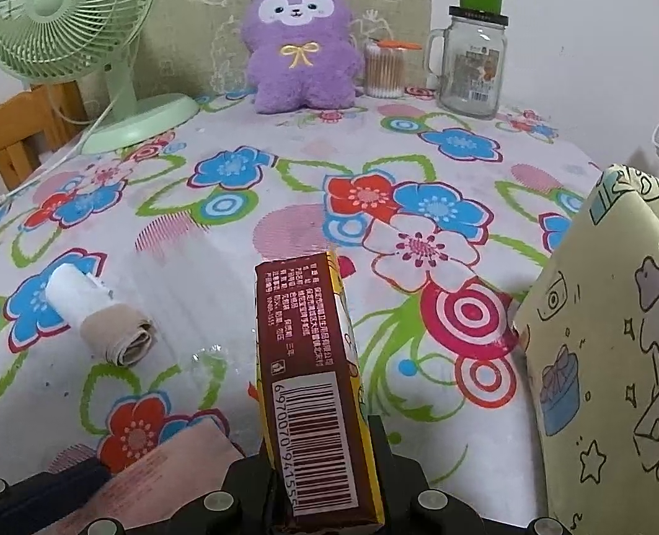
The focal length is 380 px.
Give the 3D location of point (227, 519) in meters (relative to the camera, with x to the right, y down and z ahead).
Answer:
(-0.022, 0.052, 0.065)

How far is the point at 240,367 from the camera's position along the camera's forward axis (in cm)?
16.2

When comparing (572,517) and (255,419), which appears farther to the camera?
(255,419)

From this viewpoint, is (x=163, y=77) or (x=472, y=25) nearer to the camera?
(x=472, y=25)

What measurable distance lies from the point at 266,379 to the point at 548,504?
0.12 metres

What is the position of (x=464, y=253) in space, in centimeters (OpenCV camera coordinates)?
(8.0, -1.0, 22.0)

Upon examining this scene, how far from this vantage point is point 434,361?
0.16m

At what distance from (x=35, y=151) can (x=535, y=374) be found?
81.4cm

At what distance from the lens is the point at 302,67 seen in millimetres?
398

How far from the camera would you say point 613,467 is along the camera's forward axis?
0.240 feet

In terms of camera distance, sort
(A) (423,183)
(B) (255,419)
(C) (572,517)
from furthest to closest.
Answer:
(A) (423,183), (B) (255,419), (C) (572,517)

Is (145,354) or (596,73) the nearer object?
(145,354)

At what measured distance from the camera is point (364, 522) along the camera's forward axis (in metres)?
0.06

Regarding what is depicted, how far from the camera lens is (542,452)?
120 mm

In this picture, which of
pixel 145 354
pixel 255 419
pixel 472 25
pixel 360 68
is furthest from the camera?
pixel 360 68

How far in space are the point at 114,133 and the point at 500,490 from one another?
19.74 inches

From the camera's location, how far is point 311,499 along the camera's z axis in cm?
6.4

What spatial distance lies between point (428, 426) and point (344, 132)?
0.30 m

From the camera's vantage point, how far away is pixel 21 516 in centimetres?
7.4

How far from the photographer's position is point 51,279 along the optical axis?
192 mm

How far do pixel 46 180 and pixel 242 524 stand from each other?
18.37 inches

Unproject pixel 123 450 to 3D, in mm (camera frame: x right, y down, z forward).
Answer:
(-87, 74, 130)
